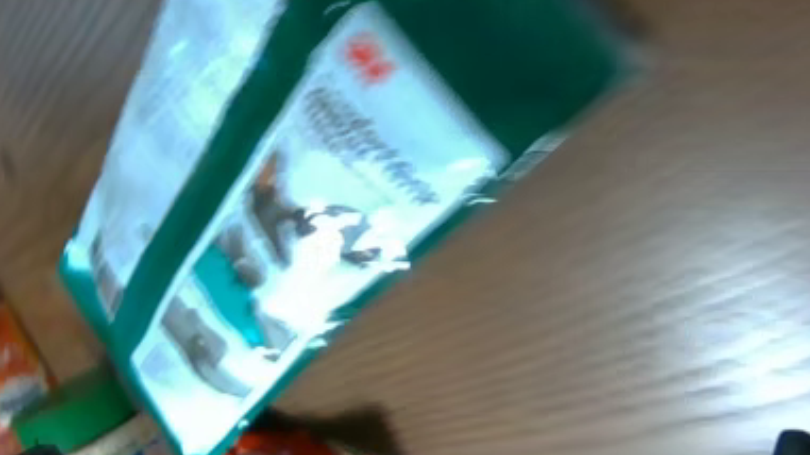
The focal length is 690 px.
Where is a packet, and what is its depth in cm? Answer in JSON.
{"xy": [377, 60], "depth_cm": 19.7}
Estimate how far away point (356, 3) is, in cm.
19.4
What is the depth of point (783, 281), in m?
0.171
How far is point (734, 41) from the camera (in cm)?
15.6
